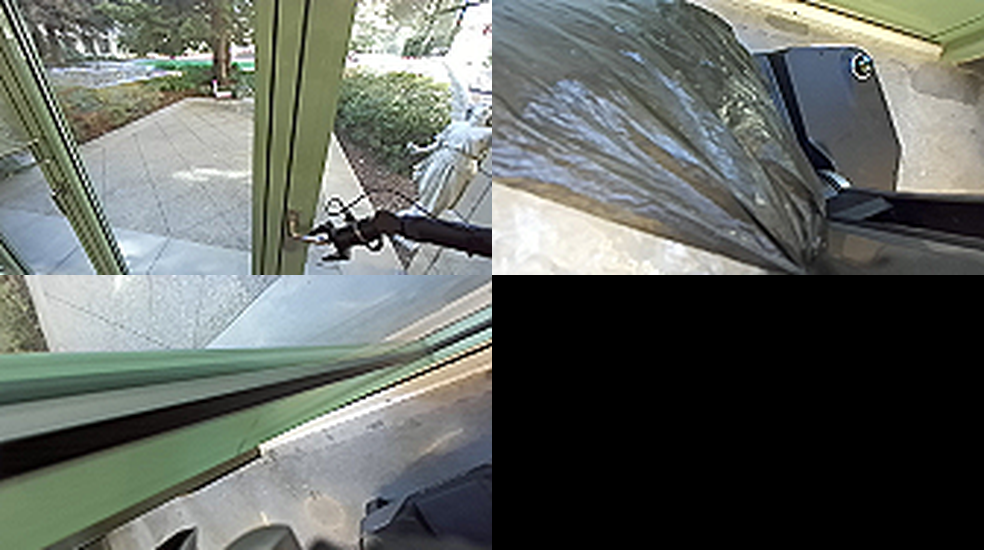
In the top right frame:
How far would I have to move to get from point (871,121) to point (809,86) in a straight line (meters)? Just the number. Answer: 0.161
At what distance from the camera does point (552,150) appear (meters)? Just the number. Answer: 0.128
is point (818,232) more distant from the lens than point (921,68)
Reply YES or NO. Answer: NO
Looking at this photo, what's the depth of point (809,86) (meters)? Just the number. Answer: 0.524
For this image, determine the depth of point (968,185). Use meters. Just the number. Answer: 1.219
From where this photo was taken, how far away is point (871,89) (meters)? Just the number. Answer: 0.576
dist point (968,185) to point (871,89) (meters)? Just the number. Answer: 1.054
